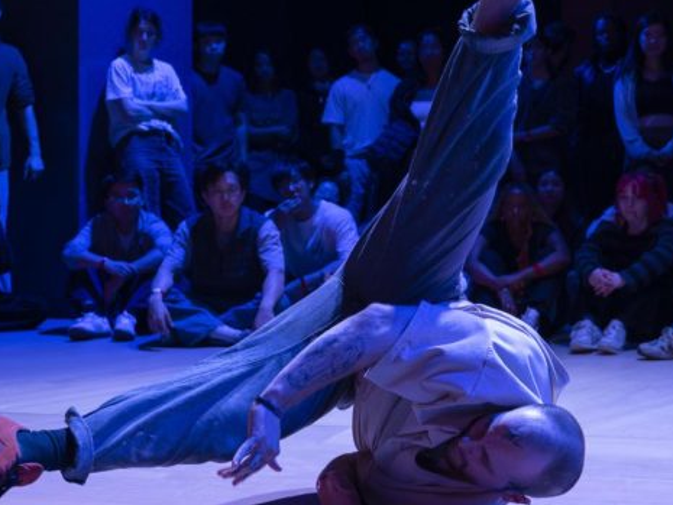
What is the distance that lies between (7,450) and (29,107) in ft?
16.5

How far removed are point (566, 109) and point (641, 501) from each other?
168 inches

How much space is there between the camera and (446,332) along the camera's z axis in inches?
101

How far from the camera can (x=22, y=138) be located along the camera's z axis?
747 cm

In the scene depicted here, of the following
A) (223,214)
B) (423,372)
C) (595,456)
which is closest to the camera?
(423,372)

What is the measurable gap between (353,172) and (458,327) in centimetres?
516

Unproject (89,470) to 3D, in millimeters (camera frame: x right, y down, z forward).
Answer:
(-409, 361, 2585)

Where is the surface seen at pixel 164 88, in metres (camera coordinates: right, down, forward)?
(-0.84, -0.80, 7.50)

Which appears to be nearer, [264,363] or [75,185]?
[264,363]

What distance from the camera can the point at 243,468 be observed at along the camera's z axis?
2.32m

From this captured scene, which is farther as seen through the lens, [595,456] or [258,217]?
[258,217]

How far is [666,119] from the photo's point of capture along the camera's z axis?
21.8 feet

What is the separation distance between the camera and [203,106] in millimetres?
7988

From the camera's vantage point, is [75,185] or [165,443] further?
[75,185]

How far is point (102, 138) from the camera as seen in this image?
7.54 m

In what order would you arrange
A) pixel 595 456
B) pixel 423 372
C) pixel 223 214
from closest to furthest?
pixel 423 372
pixel 595 456
pixel 223 214

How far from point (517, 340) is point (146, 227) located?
4.55 metres

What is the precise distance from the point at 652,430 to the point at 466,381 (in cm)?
164

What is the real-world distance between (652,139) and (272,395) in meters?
4.52

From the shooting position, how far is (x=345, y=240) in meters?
6.55

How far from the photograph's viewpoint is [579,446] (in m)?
2.56

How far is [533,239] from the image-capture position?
6.60 metres

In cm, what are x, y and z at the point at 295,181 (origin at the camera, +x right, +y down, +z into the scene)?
(-17, -30, 639)
